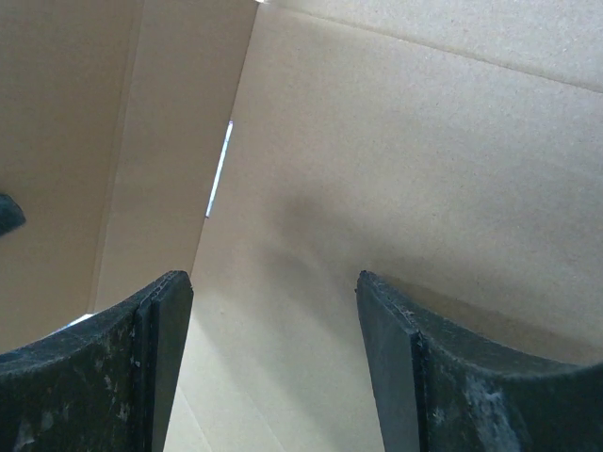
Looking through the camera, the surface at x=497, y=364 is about 6.6 cm away.
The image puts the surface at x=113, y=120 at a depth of 16.6 cm.
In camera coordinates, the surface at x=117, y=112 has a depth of 16.5 cm.
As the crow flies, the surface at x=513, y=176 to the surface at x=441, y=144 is 2.6 cm.
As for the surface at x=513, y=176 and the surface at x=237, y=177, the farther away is the surface at x=237, y=177.
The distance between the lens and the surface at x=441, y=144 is 13.4 cm.
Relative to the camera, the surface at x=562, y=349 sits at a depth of 10.8 cm.
